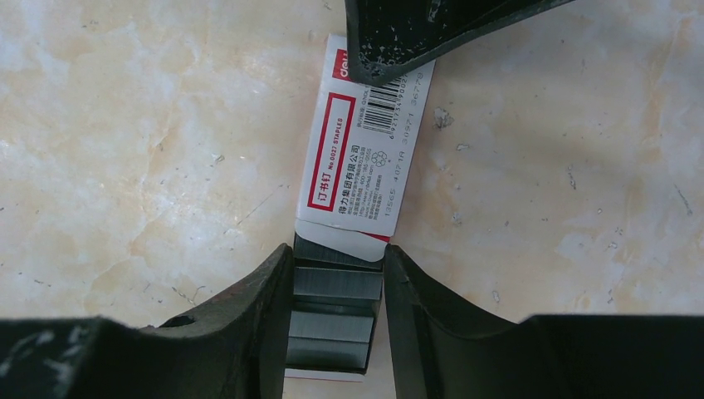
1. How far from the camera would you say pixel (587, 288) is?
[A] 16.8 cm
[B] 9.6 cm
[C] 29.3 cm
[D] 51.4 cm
A
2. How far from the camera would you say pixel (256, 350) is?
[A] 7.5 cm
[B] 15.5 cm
A
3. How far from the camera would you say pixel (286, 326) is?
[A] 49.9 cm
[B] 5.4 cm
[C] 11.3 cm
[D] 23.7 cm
C
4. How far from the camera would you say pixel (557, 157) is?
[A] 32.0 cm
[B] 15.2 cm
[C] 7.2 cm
B
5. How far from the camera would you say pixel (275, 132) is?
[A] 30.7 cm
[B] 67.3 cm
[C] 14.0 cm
C
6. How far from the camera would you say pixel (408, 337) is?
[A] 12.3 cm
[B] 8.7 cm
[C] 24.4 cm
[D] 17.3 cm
B
